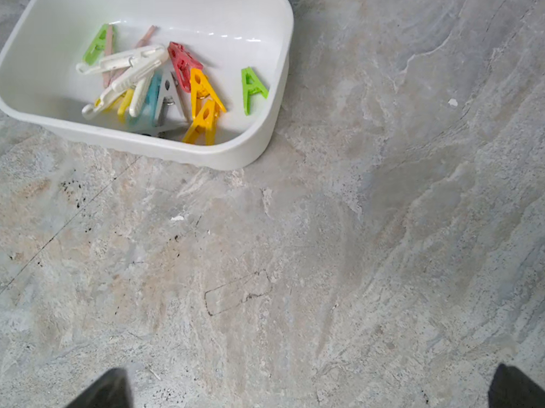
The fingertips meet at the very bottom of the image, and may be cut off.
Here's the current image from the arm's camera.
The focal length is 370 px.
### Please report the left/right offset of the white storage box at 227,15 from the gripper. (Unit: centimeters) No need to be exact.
Roughly 8cm to the left.

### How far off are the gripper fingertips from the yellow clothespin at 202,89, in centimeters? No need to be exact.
About 31cm.

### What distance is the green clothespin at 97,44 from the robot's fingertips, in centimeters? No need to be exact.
I'd put it at 41cm.

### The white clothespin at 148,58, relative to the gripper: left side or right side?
Looks like left.

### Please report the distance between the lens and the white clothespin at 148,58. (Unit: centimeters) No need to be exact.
Its depth is about 37cm.

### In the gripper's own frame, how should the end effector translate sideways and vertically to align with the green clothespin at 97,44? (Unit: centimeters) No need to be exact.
It's 22cm to the left and 4cm up.

